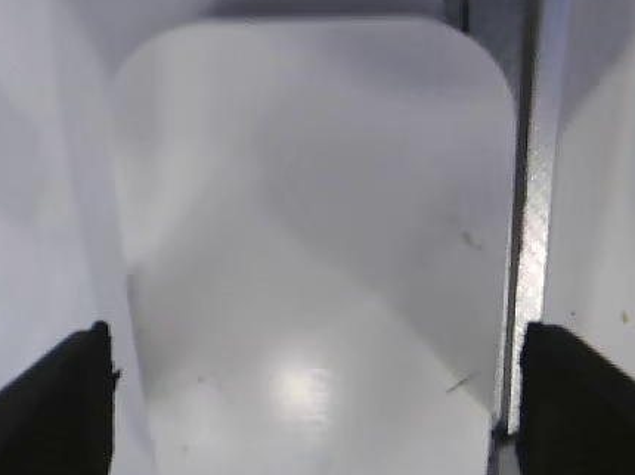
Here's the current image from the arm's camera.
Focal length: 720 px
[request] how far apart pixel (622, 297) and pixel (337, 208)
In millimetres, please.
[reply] 78 mm
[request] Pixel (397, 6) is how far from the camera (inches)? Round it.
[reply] 5 in
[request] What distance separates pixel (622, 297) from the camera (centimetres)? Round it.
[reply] 16 cm
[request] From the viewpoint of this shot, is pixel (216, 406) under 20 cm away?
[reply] yes
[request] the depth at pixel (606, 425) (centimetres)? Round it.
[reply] 9 cm
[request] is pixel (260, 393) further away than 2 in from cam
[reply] yes
